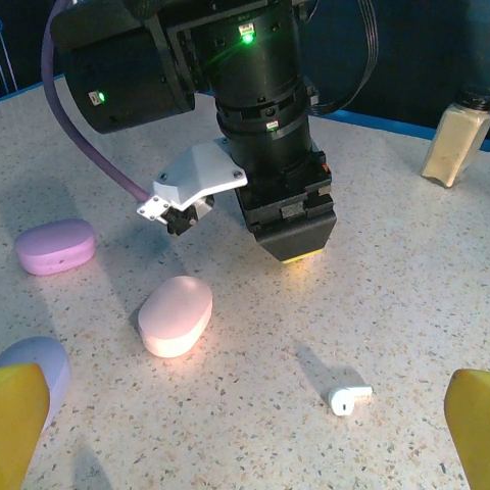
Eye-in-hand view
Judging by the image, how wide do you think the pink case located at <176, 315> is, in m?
around 0.058 metres
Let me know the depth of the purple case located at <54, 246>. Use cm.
around 30.2 centimetres
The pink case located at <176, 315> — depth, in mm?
around 257 millimetres
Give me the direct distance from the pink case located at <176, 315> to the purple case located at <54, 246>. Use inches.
around 4.7 inches
